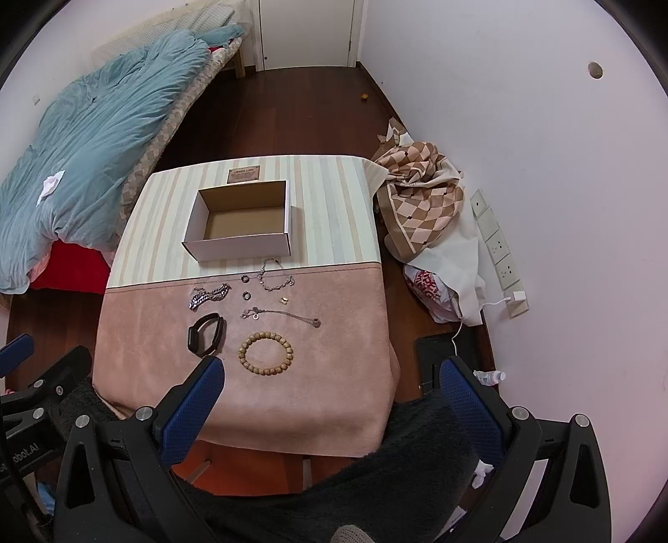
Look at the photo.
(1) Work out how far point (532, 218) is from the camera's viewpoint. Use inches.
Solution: About 20.7 inches
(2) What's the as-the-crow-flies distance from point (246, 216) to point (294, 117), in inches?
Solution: About 48.9 inches
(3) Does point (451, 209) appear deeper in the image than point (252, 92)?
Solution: Nope
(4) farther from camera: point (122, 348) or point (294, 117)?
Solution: Point (294, 117)
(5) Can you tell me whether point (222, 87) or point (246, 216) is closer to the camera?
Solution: Point (246, 216)
